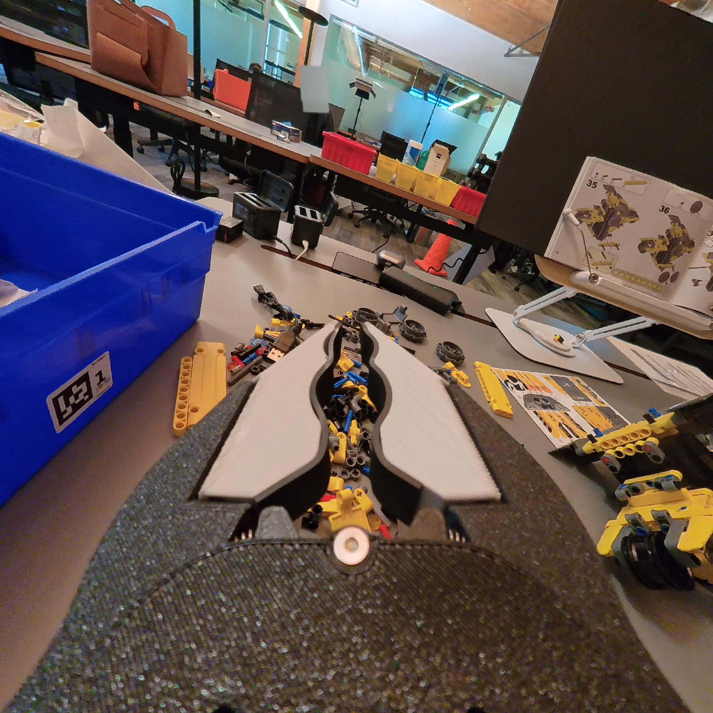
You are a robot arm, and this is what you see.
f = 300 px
Which of these two is further from the camera: the spot at (382, 396), the spot at (334, 157)? Answer: The spot at (334, 157)
How far away from the viewer does the spot at (2, 111) sit? Give it in centimeters. Roughly is fine. Answer: Approx. 31 centimeters
What's the depth of the spot at (234, 150) in this frame? Give it in centimeters. Roughly is fine. Answer: Approx. 149 centimeters
Along the viewing direction, how far away is the spot at (534, 253)? Give it in centimeters. Roughly is fine. Answer: Approx. 40 centimeters
